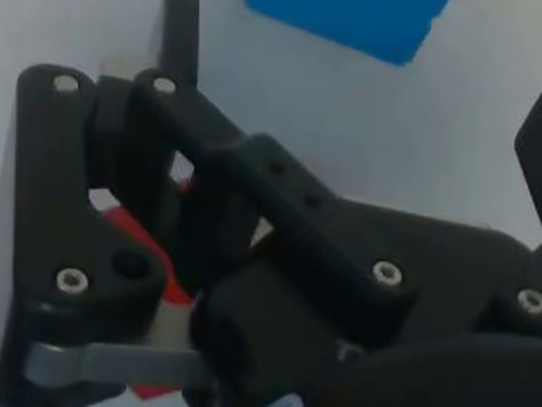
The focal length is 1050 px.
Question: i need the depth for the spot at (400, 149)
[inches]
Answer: Looks like 14.4 inches.

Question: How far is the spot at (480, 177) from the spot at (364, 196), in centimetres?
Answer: That's roughly 4.1 centimetres.

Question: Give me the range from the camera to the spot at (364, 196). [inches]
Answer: The depth is 14.9 inches.

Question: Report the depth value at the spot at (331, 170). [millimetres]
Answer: It's roughly 369 millimetres from the lens.

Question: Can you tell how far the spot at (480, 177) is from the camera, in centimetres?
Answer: Close to 37.4 centimetres.

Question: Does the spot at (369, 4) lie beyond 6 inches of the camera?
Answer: Yes.

